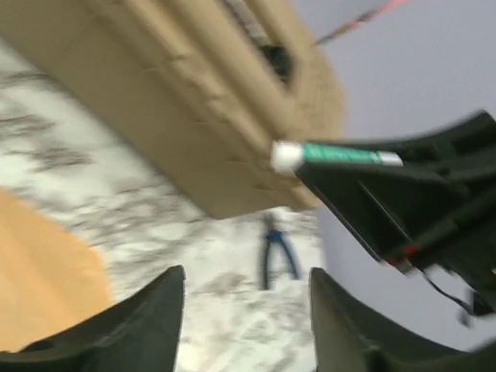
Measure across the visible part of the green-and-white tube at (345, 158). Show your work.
Real span ~ 8.0 cm
Opposite edges: (271, 158), (400, 158)
Apparent span = 400 - 271 = 129 px
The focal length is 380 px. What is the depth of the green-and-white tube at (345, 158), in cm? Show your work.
Distance from the camera = focal length * real span / apparent span = 380 * 8.0 / 129 = 23.6 cm
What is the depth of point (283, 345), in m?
0.693
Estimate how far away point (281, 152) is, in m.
0.225
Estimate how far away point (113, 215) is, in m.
0.460
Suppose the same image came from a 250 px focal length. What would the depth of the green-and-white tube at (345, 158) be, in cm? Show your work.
Distance from the camera = focal length * real span / apparent span = 250 * 8.0 / 129 = 15.5 cm
